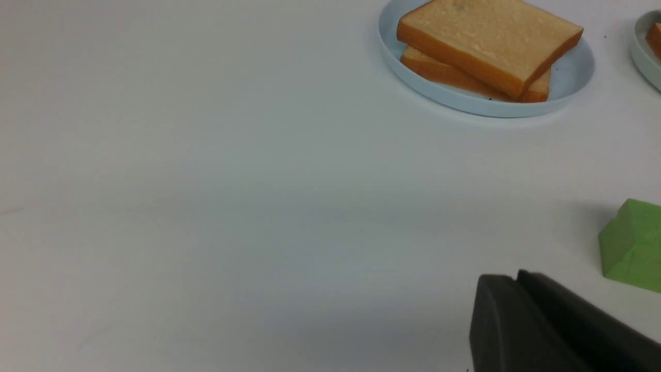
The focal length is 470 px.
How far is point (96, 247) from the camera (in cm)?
24.7
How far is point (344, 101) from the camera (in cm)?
35.0
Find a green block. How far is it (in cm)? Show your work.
Location: (632, 245)
Edge pixels: (629, 199), (629, 284)
Size in the image = 284 − 199 = 85 px
Actual size ≈ 4.7 cm
Depth = focal length × actual size ÷ size in the image = 470 × 4.7 ÷ 85 = 26.0 cm
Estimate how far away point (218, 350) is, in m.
0.22
